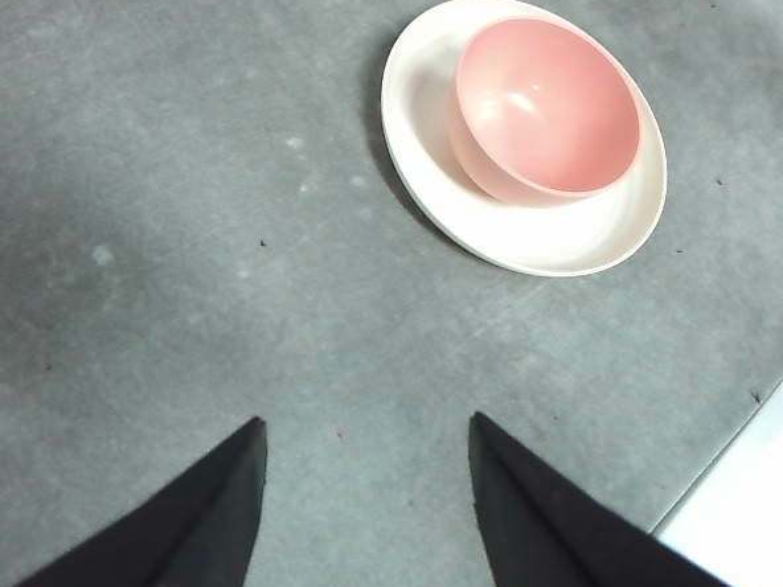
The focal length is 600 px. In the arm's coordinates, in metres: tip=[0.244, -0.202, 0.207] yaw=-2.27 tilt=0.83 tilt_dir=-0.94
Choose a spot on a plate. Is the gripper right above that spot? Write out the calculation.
Plate: at (572, 235)
Spot straight below the gripper: (275, 511)
Offset right in the image ~ 0.183 m
Offset up in the image ~ 0.174 m
Image right, in the arm's axes = (cos(yaw), sin(yaw)) = (cos(-2.27), sin(-2.27)) = (-0.644, -0.765)
Image up, in the arm's axes = (-sin(yaw), cos(yaw)) = (0.765, -0.644)
Move = offset right * image right + offset up * image up = 0.183 * (-0.644, -0.765) + 0.174 * (0.765, -0.644) = (0.015, -0.252) m
New position = tip + move = (0.244, -0.202) + (0.015, -0.252) = (0.259, -0.454) m
Distance to move = sqrt(0.015**2 + (-0.252)**2) = 0.252 m
Lined up (within 0.02 m)? 0.252 >= 0.02, so no
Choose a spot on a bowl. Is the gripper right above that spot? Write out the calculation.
Bowl: at (545, 103)
Spot straight below the gripper: (275, 511)
Offset right in the image ~ 0.162 m
Offset up in the image ~ 0.261 m
Image right, in the arm's axes = (cos(yaw), sin(yaw)) = (cos(-2.27), sin(-2.27)) = (-0.644, -0.765)
Image up, in the arm's axes = (-sin(yaw), cos(yaw)) = (0.765, -0.644)
Move = offset right * image right + offset up * image up = 0.162 * (-0.644, -0.765) + 0.261 * (0.765, -0.644) = (0.095, -0.292) m
New position = tip + move = (0.244, -0.202) + (0.095, -0.292) = (0.339, -0.494) m
Distance to move = sqrt(0.095**2 + (-0.292)**2) = 0.307 m
Lined up (within 0.02 m)? 0.307 >= 0.02, so no
